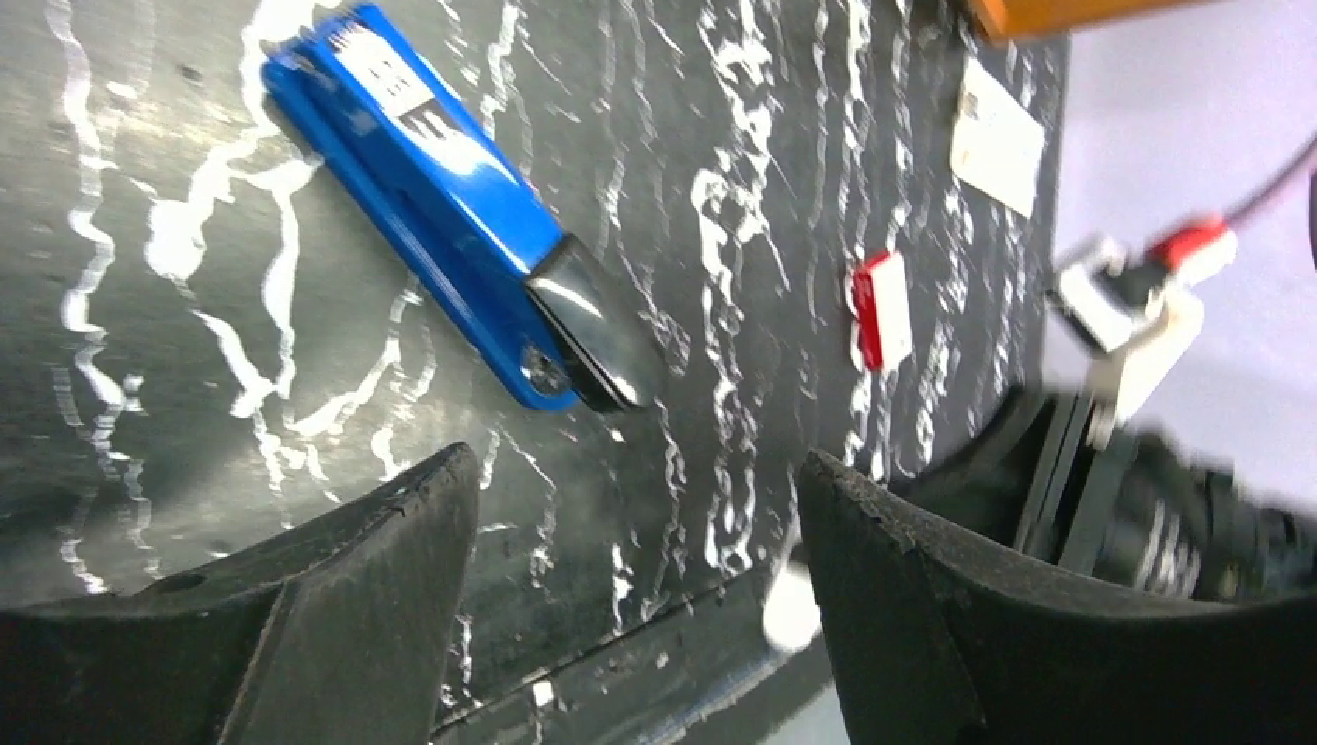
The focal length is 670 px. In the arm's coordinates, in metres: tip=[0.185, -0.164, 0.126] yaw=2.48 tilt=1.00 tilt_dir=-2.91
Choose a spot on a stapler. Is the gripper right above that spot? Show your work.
Stapler: pixel (524, 287)
Going straight down, the gripper lands at: (402, 391)
Gap right in the picture ≈ 0.017 m
Gap up in the picture ≈ 0.036 m
Picture right, in the arm's axes = (cos(yaw), sin(yaw)) = (cos(2.48), sin(2.48)) = (-0.789, 0.614)
Picture up, in the arm's axes = (-sin(yaw), cos(yaw)) = (-0.614, -0.789)
Move = gap right · picture right + gap up · picture up = 0.017 · (-0.789, 0.614) + 0.036 · (-0.614, -0.789) = (-0.036, -0.018) m
Goal = tip + move = (0.185, -0.164) + (-0.036, -0.018) = (0.149, -0.182) m
Length of the move = √((-0.036)² + (-0.018)²) = 0.040 m
Lined up (within 0.02 m)? 0.040 ≥ 0.02, so no
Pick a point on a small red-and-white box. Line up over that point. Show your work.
Small red-and-white box: pixel (879, 278)
Going straight down, the gripper lands at: (402, 391)
Gap right in the picture ≈ 0.302 m
Gap up in the picture ≈ 0.036 m
Picture right, in the arm's axes = (cos(yaw), sin(yaw)) = (cos(2.48), sin(2.48)) = (-0.789, 0.614)
Picture up, in the arm's axes = (-sin(yaw), cos(yaw)) = (-0.614, -0.789)
Move = gap right · picture right + gap up · picture up = 0.302 · (-0.789, 0.614) + 0.036 · (-0.614, -0.789) = (-0.260, 0.157) m
Goal = tip + move = (0.185, -0.164) + (-0.260, 0.157) = (-0.075, -0.007) m
Length of the move = √((-0.260)² + 0.157²) = 0.304 m
Lined up to begin with (within 0.02 m)? 0.304 ≥ 0.02, so no
